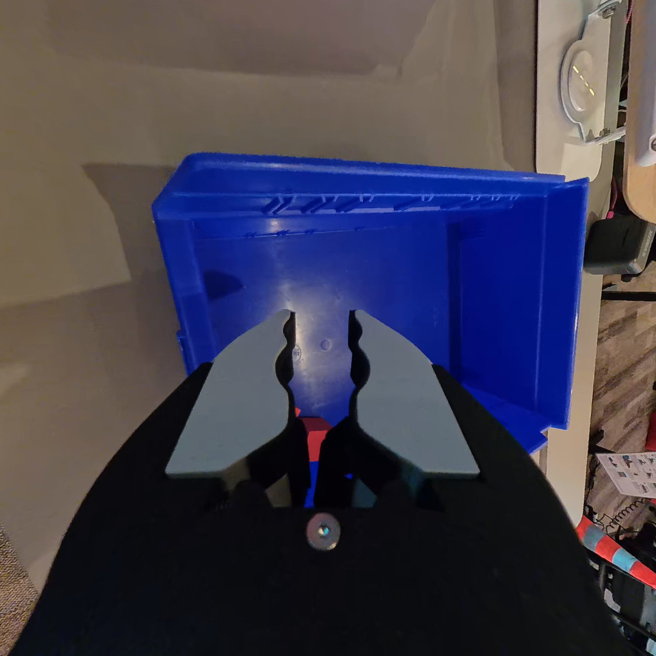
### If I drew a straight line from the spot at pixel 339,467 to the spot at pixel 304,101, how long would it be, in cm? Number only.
26.1

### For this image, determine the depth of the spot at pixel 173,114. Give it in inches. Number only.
6.9

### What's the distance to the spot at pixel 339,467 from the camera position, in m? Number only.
0.192

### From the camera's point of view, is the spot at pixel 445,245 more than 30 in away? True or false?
false

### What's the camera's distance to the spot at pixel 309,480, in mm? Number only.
222

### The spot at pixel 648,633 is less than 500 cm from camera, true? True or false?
true

